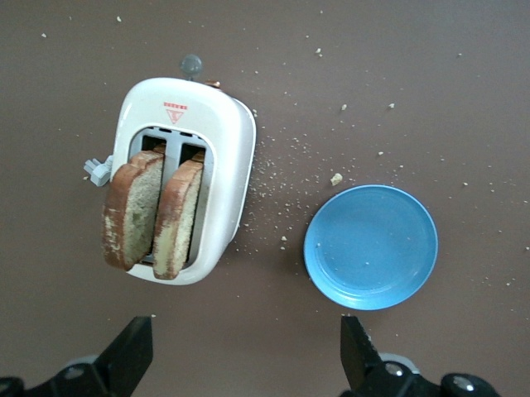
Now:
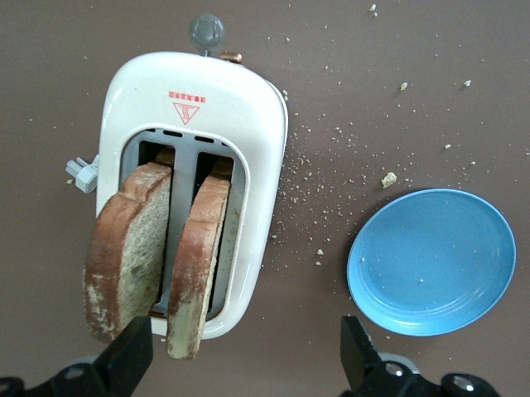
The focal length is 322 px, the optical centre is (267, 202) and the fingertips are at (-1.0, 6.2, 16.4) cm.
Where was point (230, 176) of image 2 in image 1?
[204, 160]
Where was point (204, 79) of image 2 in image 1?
[187, 94]
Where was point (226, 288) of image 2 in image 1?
[199, 242]
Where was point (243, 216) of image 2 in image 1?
[211, 187]
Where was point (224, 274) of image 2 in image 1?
[198, 232]
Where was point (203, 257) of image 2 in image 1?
[178, 198]
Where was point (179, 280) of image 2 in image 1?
[162, 212]
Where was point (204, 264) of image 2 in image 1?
[179, 202]
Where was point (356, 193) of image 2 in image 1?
[311, 189]
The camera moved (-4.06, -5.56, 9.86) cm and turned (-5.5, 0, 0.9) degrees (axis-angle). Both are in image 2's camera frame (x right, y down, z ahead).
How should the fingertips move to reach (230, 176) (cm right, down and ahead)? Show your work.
In image 1: (204, 160)
Lens distortion: small
With the camera's turn undone = (204, 160) rotated by (5.5, 0, -0.9) degrees = (202, 129)
Disparity in y = 129 - 176 = -47 px
Pixels from centre = 129 - 202 = -73 px
Depth = (focal length * move down - pixels from centre * move ahead) / disparity = (322 * (-5.56) - (-73) * 9.86) / (-47) = (-1790.32 - (-719.78)) / (-47) = -1070.54 / (-47) = 22.8 cm
Right of the camera = (x - centre x) * depth / focal length = (230 - 267) * 22.8 / 322 = -2.6 cm
Down from the camera = (y - centre y) * depth / focal length = (176 - 202) * 22.8 / 322 = -1.8 cm
Offset = (right, down, depth) - fingertips = (-2.6, -1.8, 22.8) - (-1.0, 6.2, 16.4) = (-1.6, -8.0, 6.4) cm
Would the fingertips close on that exact spot? no
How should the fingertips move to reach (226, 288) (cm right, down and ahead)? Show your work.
In image 1: (199, 242)
Lens distortion: small
With the camera's turn undone = (199, 242) rotated by (5.5, 0, -0.9) degrees = (200, 212)
Disparity in y = 212 - 288 = -76 px
Pixels from centre = 212 - 202 = 10 px
Depth = (focal length * move down - pixels from centre * move ahead) / disparity = (322 * (-5.56) - 10 * 9.86) / (-76) = (-1790.32 - 98.6) / (-76) = -1888.92 / (-76) = 24.9 cm
Right of the camera = (x - centre x) * depth / focal length = (226 - 267) * 24.9 / 322 = -3.2 cm
Down from the camera = (y - centre y) * depth / focal length = (288 - 202) * 24.9 / 322 = 6.7 cm
Offset = (right, down, depth) - fingertips = (-3.2, 6.7, 24.9) - (-1.0, 6.2, 16.4) = (-2.2, 0.5, 8.5) cm
Would the fingertips close on that exact spot? no
